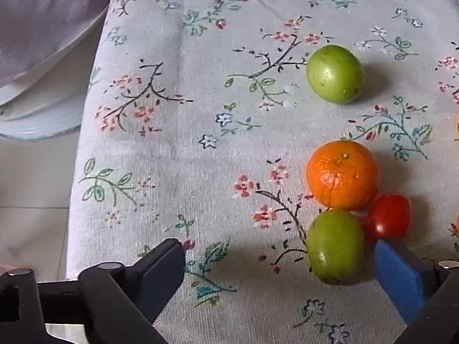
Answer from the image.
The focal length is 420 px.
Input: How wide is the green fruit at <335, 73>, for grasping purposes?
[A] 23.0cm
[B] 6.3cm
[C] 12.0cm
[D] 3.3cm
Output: [D] 3.3cm
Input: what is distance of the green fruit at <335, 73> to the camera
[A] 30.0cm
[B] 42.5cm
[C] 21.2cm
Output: [C] 21.2cm
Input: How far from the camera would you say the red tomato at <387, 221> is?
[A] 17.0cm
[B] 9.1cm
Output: [A] 17.0cm
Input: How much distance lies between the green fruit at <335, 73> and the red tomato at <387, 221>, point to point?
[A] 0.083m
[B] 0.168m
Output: [A] 0.083m
